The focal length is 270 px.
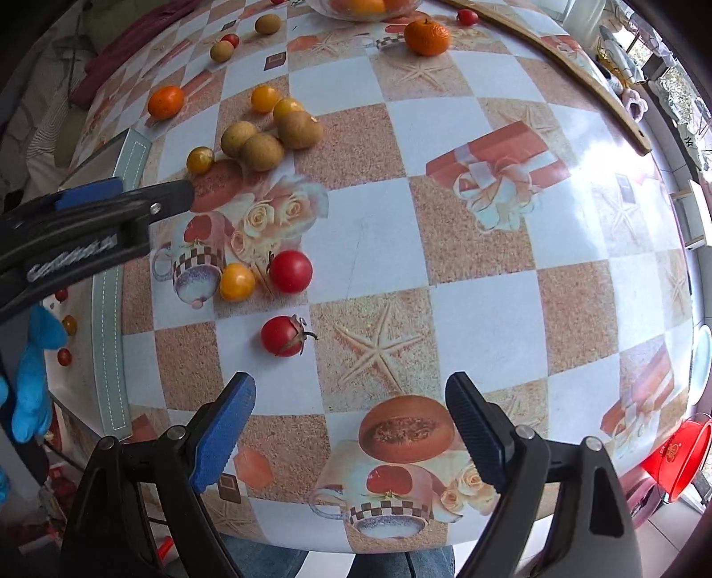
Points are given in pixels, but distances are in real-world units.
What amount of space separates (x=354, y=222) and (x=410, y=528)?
0.194m

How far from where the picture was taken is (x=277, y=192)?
0.158 metres

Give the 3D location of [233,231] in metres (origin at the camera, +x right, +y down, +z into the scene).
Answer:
(-0.075, -0.047, 0.162)

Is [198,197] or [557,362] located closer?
[557,362]

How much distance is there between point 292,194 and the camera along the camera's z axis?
156mm

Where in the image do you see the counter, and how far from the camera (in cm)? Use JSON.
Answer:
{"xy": [467, 248], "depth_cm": 13.8}

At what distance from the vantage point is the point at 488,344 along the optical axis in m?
0.134

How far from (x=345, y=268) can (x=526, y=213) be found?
114 mm

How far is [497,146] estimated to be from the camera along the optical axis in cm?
13.5

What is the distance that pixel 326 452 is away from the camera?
0.145 m

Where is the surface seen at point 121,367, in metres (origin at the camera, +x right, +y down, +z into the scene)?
(-0.206, 0.058, 0.178)

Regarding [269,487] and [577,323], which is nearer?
[577,323]

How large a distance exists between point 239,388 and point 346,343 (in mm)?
66

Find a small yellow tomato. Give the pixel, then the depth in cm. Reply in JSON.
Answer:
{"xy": [236, 282], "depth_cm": 14.3}

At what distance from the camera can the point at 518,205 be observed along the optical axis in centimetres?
13.2

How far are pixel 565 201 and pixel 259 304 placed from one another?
8.11 inches

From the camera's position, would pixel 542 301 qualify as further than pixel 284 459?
No

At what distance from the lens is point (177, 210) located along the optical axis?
0.122 m

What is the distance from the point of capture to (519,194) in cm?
13.2
